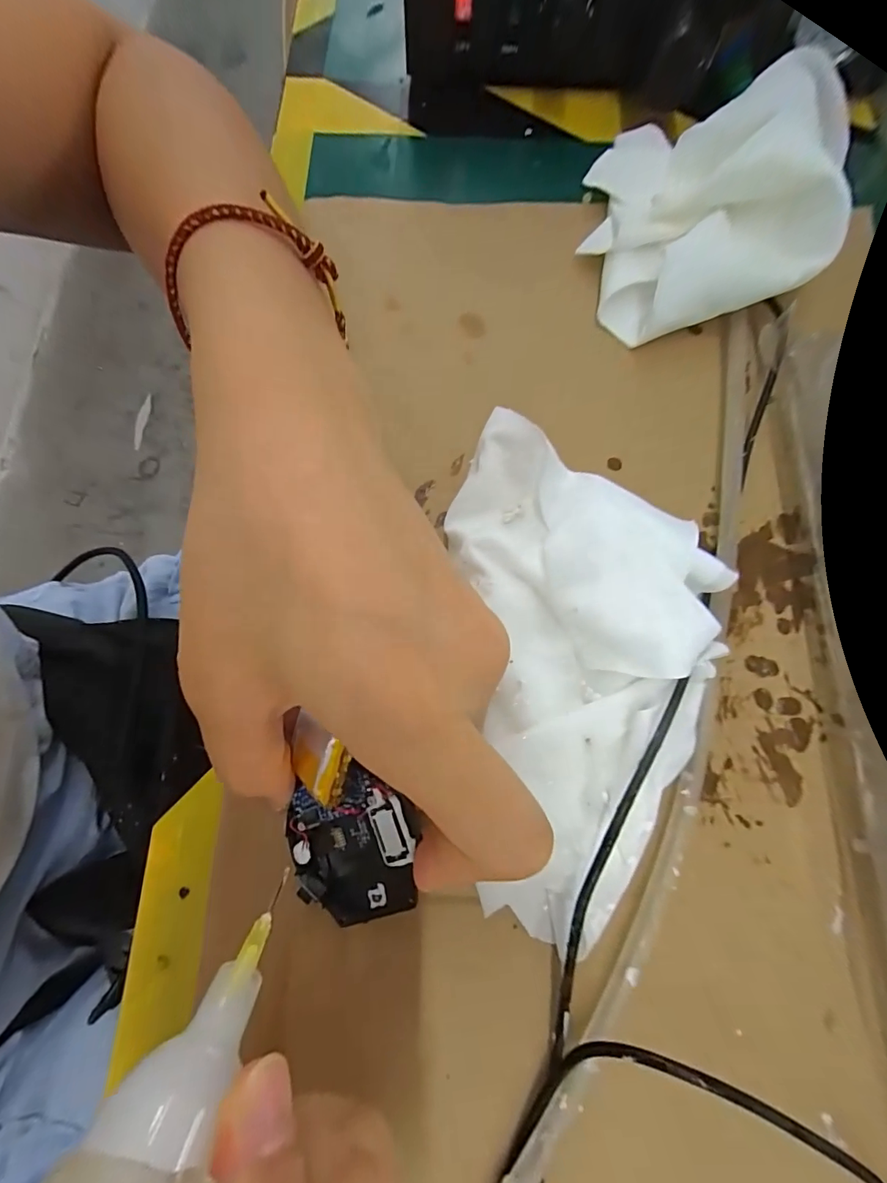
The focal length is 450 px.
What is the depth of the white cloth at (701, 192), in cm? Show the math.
Edges: (576, 252), (848, 117)
Physical size ~ 12.2 cm
Size in pixels = sqrt((848 - 576)**2 + (252 - 117)**2) = 304 px
Distance = focal length * physical size / size in pixels = 450 * 12.2 / 304 = 18.1 cm
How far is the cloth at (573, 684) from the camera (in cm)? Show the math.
Edges: (538, 427), (538, 942)
Physical size ~ 16.0 cm
Size in pixels = 942 - 427 = 515 px
Distance = focal length * physical size / size in pixels = 450 * 16.0 / 515 = 14.0 cm
